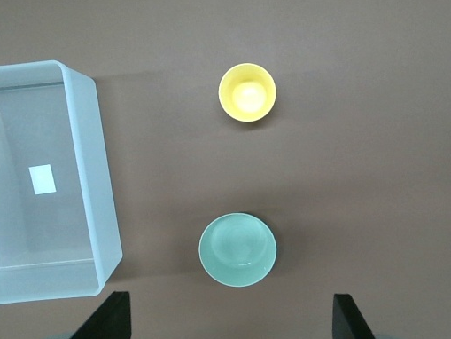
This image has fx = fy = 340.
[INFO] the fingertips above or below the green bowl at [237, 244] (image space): Below.
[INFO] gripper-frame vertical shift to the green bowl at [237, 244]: Down: 9.9 cm.
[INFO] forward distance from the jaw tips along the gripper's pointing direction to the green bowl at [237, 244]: 40.0 cm.
